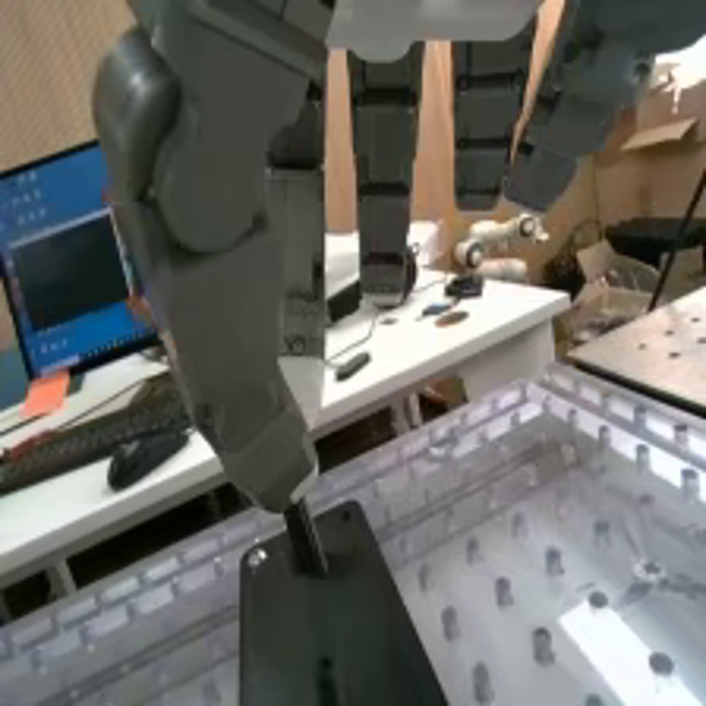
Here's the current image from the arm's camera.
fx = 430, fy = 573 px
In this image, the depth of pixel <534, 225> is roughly 102.9 in.
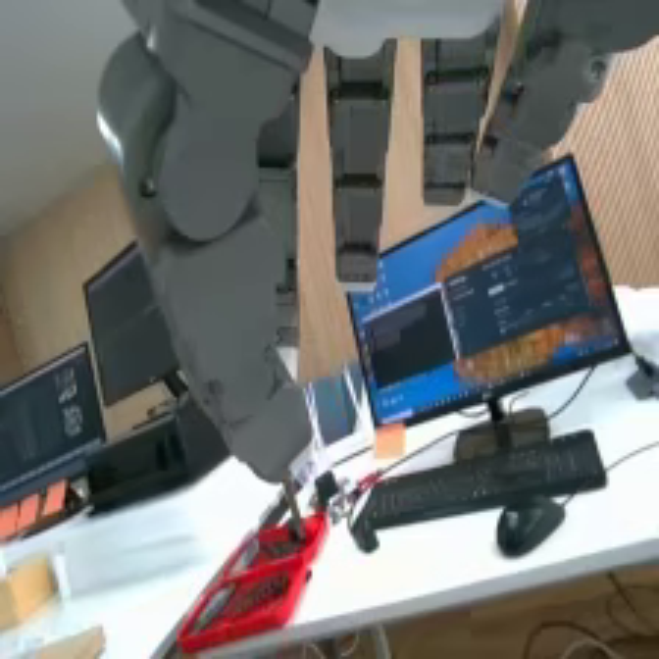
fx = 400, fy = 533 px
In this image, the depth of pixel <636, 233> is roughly 80.6 in.
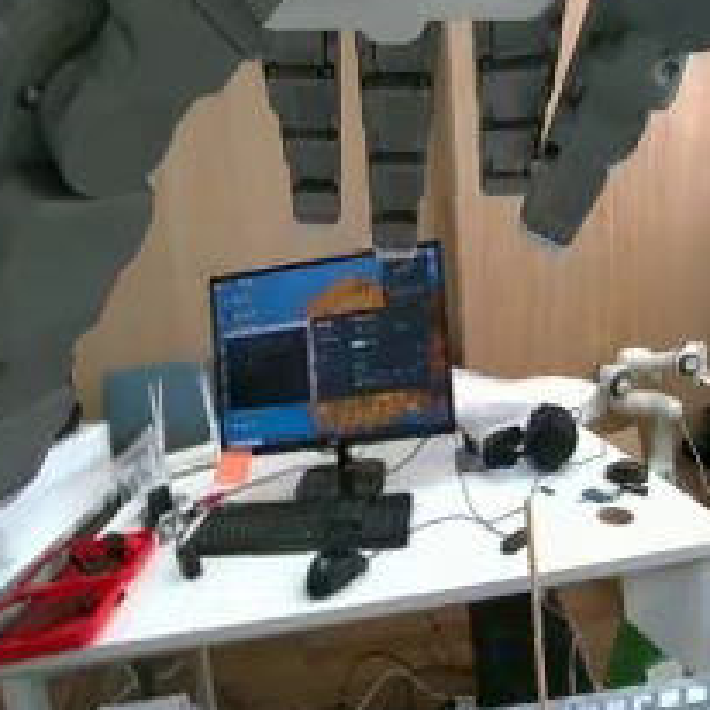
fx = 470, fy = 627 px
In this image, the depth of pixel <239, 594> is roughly 30.8 in.
